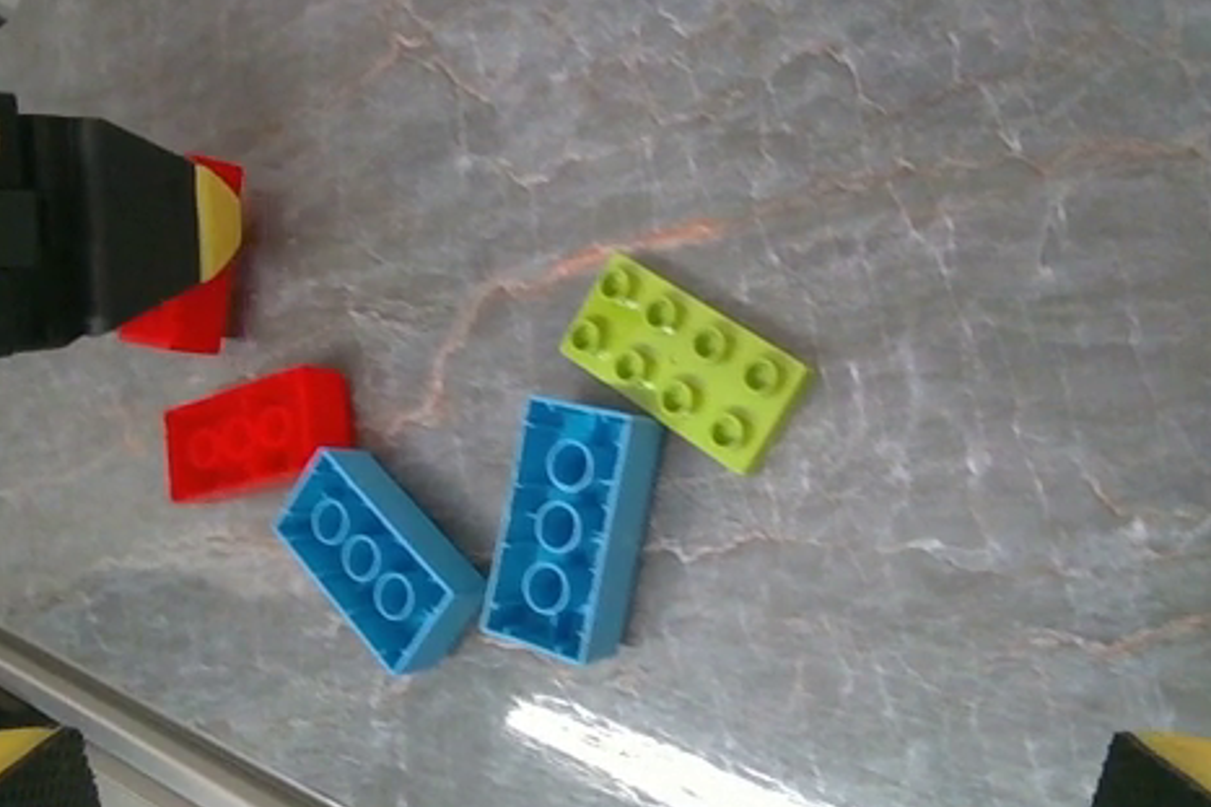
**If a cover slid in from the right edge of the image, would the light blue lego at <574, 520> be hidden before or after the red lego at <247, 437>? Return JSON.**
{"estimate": "before"}

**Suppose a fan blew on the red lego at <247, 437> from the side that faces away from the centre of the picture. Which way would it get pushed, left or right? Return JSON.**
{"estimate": "right"}

